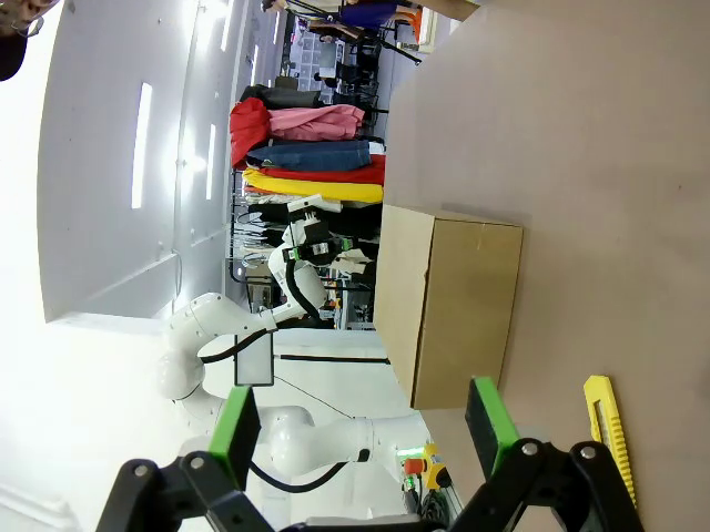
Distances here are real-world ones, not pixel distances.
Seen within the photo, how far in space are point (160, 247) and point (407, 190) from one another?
3.603m

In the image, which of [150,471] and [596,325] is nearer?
[150,471]

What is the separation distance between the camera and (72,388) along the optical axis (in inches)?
71.03

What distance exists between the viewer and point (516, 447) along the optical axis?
0.317ft

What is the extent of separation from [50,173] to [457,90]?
7.627 ft

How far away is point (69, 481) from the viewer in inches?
74.33

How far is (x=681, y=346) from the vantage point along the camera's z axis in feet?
0.512

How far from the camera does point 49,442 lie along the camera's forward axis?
1.841m

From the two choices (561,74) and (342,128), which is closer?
(561,74)

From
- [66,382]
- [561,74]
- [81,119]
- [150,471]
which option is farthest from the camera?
[81,119]

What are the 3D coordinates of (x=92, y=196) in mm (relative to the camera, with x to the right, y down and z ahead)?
(-1820, -539, 2322)

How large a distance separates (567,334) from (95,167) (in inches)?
116.25

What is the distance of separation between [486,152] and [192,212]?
4762mm

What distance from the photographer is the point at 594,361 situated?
23.1 cm

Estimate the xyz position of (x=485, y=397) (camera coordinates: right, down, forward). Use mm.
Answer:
(42, 40, 122)

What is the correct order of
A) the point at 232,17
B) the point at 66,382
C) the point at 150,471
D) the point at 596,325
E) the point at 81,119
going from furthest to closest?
the point at 232,17, the point at 81,119, the point at 66,382, the point at 596,325, the point at 150,471

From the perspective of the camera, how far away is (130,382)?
71.42 inches

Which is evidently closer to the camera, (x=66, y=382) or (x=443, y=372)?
(x=443, y=372)

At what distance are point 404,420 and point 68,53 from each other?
259.5 cm

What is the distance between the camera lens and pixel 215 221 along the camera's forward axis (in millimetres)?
5707

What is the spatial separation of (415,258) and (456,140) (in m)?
0.230

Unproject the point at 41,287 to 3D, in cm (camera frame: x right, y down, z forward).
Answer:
(-179.0, 7.4, 178.6)

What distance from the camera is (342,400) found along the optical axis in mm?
1232
